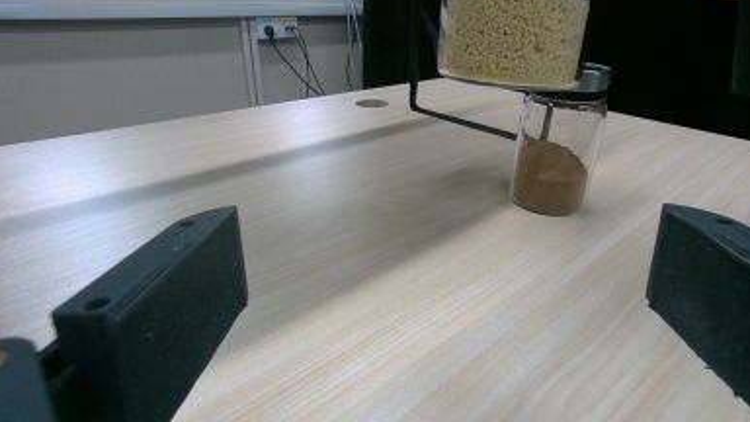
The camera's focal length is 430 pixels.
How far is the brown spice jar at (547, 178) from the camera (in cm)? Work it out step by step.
Real size ≈ 5.3 cm
Endpoints: (514, 171), (585, 186)
Size in pixels = sqrt((585 - 514)^2 + (186 - 171)^2) = 73 px
Depth = focal length * real size / size in pixels = 430 * 5.3 / 73 = 31.2 cm
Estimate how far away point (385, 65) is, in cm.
164.0
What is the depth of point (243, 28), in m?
1.600
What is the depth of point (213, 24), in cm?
153.3
